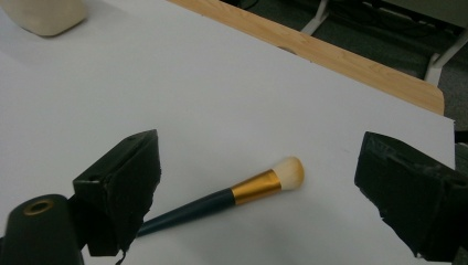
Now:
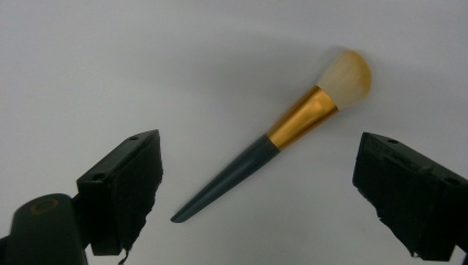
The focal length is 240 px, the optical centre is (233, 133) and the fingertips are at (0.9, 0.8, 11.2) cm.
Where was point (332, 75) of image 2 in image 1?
[281, 165]
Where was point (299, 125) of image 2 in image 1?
[254, 188]
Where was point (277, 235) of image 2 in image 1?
out of view
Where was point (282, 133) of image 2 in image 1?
[241, 188]
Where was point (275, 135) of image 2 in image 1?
[236, 189]
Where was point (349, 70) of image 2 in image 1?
[291, 164]
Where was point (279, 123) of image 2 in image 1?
[241, 183]
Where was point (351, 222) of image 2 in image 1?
out of view
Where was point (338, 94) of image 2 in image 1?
[282, 176]
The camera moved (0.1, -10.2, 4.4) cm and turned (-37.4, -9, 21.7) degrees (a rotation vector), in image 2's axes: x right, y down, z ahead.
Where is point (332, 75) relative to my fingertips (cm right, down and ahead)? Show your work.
Match in image 1: (281, 165)
Lens distortion: small
Corrected for the turn = (281, 165) rotated by (37.4, 9, -21.7) degrees = (310, -39)
Disparity in y = -39 - 75 = -114 px
Pixels from centre = -39 - 133 = -172 px
Depth = (focal length * move down - pixels from centre * move ahead) / disparity = (240 * (-10.2) - (-172) * 4.4) / (-114) = (-2448 - (-756.8)) / (-114) = -1691.2 / (-114) = 14.8 cm
Right of the camera = (x - centre x) * depth / focal length = (332 - 233) * 14.8 / 240 = 6.1 cm
Down from the camera = (y - centre y) * depth / focal length = (75 - 133) * 14.8 / 240 = -3.6 cm
Offset = (right, down, depth) - fingertips = (6.1, -3.6, 14.8) - (0.9, 0.8, 11.2) = (5.2, -4.4, 3.6) cm
Between the fingers? no
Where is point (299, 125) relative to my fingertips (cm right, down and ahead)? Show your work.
Match in image 1: (254, 188)
Lens distortion: small
Corrected for the turn = (254, 188) rotated by (37.4, 9, -21.7) degrees = (285, 5)
Disparity in y = 5 - 125 = -120 px
Pixels from centre = 5 - 133 = -128 px
Depth = (focal length * move down - pixels from centre * move ahead) / disparity = (240 * (-10.2) - (-128) * 4.4) / (-120) = (-2448 - (-563.2)) / (-120) = -1884.8 / (-120) = 15.7 cm
Right of the camera = (x - centre x) * depth / focal length = (299 - 233) * 15.7 / 240 = 4.3 cm
Down from the camera = (y - centre y) * depth / focal length = (125 - 133) * 15.7 / 240 = -0.5 cm
Offset = (right, down, depth) - fingertips = (4.3, -0.5, 15.7) - (0.9, 0.8, 11.2) = (3.4, -1.3, 4.5) cm
Between the fingers? no
